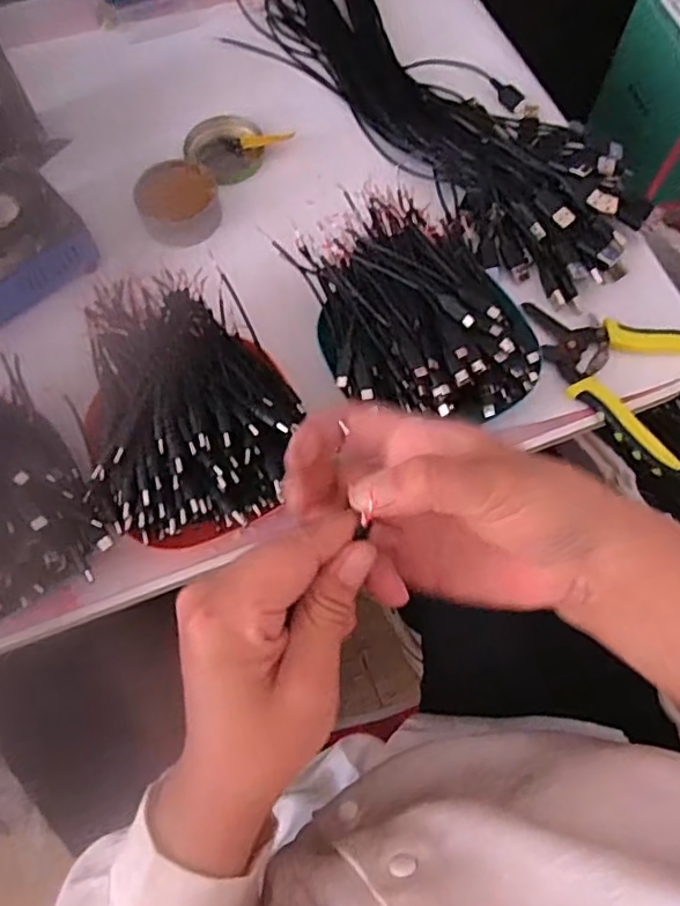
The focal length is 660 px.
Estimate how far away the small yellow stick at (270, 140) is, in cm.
56.1
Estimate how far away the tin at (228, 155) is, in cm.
56.9
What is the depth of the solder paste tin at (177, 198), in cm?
53.0
